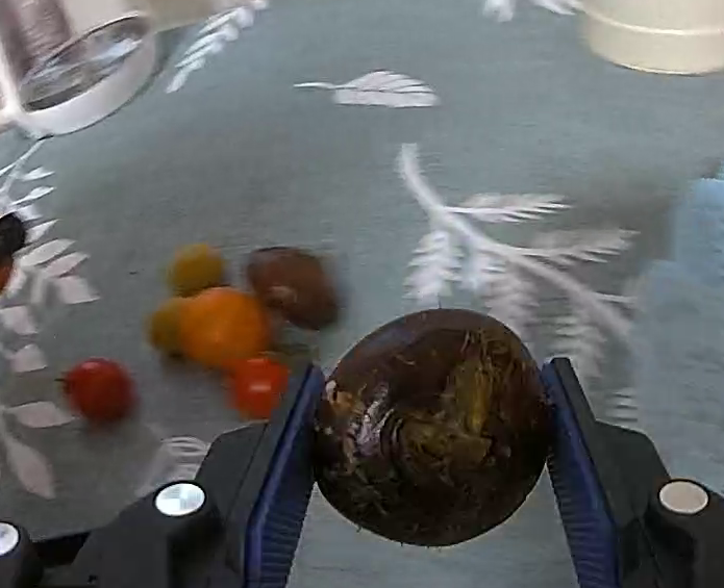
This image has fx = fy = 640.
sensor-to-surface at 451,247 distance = 285 mm
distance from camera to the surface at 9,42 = 451 mm
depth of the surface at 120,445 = 261 mm
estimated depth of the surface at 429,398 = 98 mm
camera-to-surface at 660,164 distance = 284 mm
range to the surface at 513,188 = 299 mm
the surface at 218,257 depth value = 310 mm
